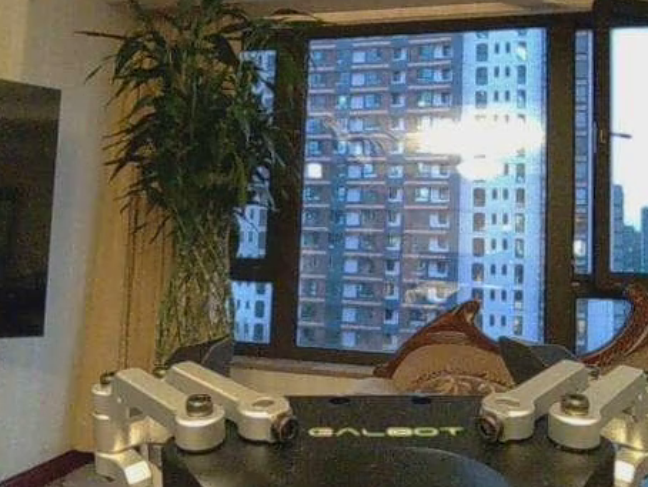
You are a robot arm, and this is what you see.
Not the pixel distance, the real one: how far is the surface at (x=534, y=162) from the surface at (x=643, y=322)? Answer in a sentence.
They're about 0.87 meters apart.
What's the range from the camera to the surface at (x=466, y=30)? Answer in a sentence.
It's roughly 2.41 meters from the lens.
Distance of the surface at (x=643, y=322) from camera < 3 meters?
Yes
